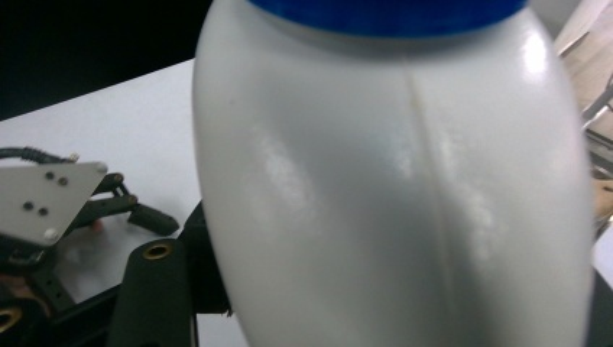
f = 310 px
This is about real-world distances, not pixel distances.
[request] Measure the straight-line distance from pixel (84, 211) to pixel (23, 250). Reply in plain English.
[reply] approx 5.0 cm
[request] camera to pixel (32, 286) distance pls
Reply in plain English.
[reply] Close to 20.1 cm.
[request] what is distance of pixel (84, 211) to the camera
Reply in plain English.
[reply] It's roughly 24.2 cm from the lens.
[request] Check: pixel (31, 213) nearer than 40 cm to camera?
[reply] yes
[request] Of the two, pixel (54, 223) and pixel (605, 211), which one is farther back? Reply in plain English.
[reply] My answer is pixel (605, 211).
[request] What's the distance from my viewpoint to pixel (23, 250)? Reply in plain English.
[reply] I'd estimate 19.6 cm.
